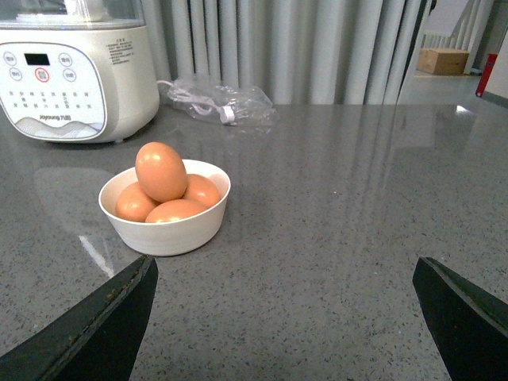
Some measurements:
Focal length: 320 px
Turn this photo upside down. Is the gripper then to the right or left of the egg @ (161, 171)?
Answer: Left.
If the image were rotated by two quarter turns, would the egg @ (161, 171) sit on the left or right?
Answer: Right.
